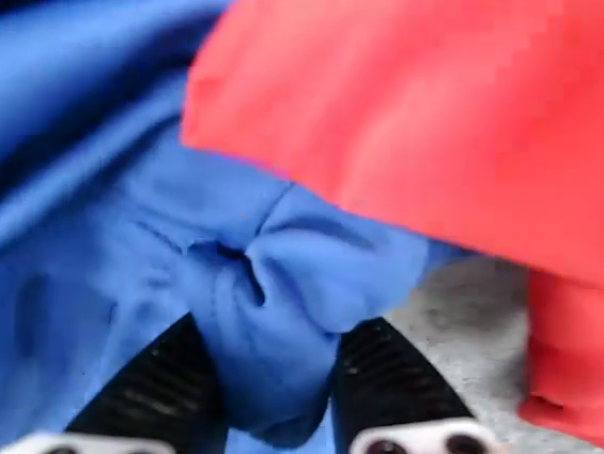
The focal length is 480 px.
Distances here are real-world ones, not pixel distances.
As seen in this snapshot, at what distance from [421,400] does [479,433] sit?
0.041 feet

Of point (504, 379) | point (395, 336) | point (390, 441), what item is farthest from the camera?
point (504, 379)

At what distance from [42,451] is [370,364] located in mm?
58

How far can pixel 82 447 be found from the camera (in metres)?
0.07

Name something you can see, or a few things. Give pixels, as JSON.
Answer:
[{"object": "blue shirt", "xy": [94, 230]}]

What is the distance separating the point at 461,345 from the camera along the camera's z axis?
13.8cm

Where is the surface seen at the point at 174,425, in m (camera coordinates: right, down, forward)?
(-0.021, 0.033, 0.081)

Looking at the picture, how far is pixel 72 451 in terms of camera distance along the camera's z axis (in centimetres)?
7.3

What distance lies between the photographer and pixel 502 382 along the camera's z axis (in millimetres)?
145

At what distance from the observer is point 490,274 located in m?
0.13

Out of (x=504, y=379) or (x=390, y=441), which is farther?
(x=504, y=379)

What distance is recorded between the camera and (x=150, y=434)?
80 mm

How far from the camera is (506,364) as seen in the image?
0.14 m

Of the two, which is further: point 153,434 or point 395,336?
point 395,336

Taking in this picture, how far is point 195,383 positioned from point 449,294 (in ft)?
0.23

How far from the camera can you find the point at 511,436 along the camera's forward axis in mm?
157

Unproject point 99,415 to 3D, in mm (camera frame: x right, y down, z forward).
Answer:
(-34, 32, 82)

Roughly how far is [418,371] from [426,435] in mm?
19
